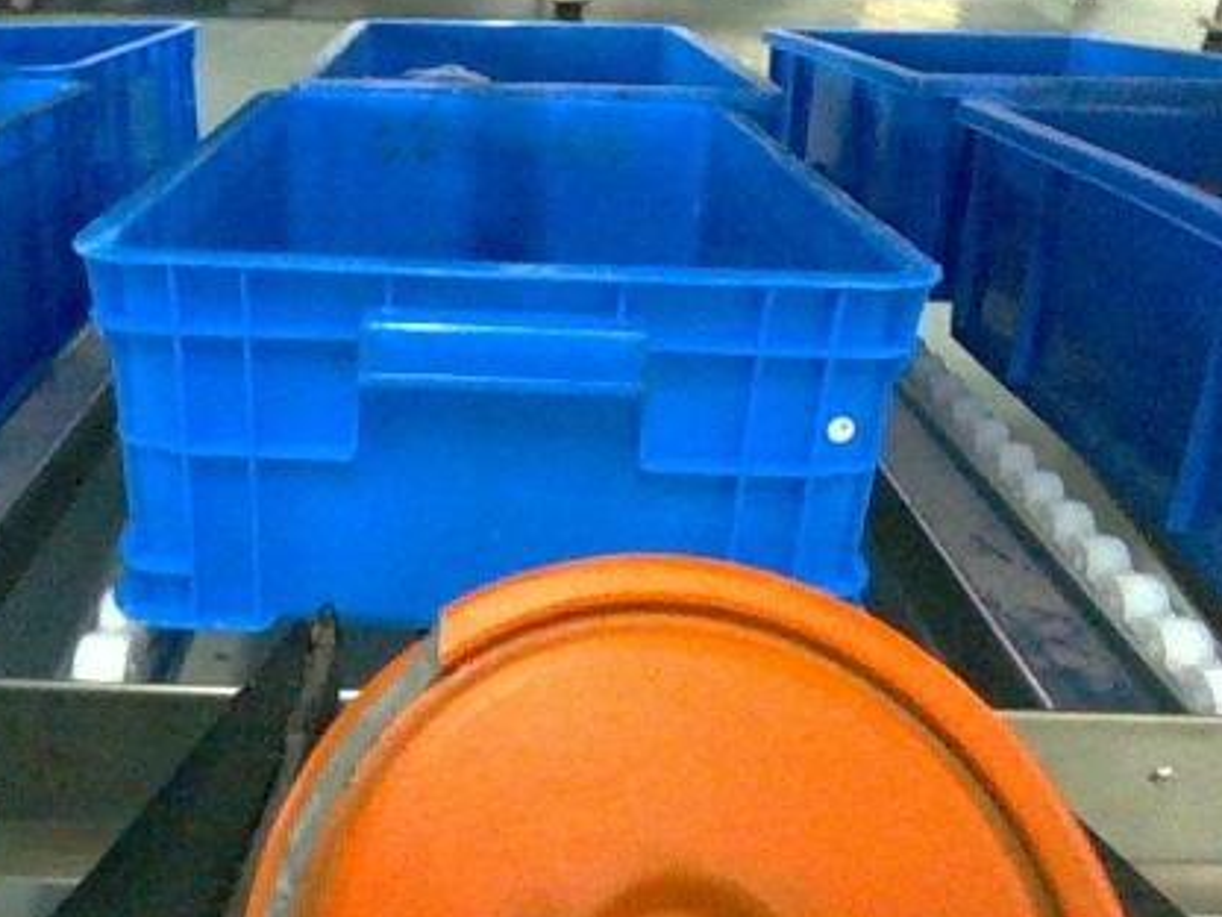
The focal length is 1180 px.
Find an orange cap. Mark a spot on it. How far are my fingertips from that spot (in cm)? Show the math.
Where the fingertips would meet: at (553, 649), depth ≈ 10.1 cm
Orange cap: at (668, 812), depth ≈ 6.3 cm
Ahead = object depth - fingertip depth = 6.3 - 10.1 = -3.8 cm
Right of the fingertips ≈ 0.3 cm
Down from the fingertips ≈ 0.0 cm
Straight-line distance = √(ahead² + right² + down²) = √((-3.8)² + 0.3² + 0.0²) = 3.8 cm
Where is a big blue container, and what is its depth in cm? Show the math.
Location: (445, 342)
Edge pixels: (112, 359), (910, 346)
Span in pixels = √((910 - 112)² + (359 - 346)²) = 798 px
Physical span ≈ 29.8 cm
Distance from the camera = focal length · physical span / span in pixels = 1180 · 29.8 / 798 = 44.1 cm
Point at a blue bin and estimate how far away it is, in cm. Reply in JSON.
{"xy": [876, 95], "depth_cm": 92.6}
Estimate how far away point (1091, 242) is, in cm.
66.3
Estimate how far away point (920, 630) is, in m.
0.53
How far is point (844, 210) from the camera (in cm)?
52.3
